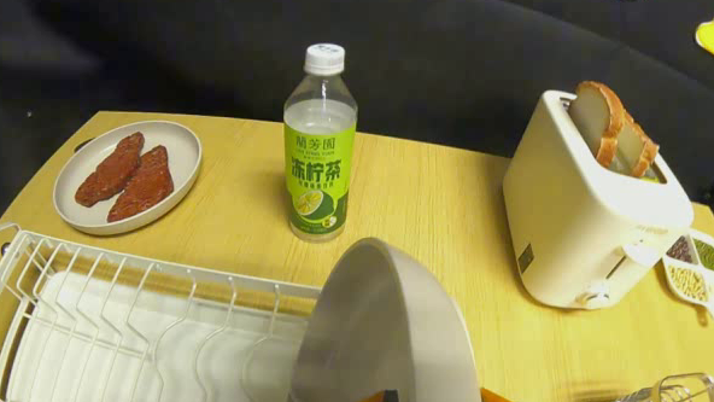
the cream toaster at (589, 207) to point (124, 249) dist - 42.0 centimetres.
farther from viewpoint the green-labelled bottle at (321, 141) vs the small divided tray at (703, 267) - The small divided tray.
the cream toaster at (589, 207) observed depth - 26.2 centimetres.
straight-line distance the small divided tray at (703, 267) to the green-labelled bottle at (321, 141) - 49.7 centimetres.
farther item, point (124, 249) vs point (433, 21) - Point (433, 21).
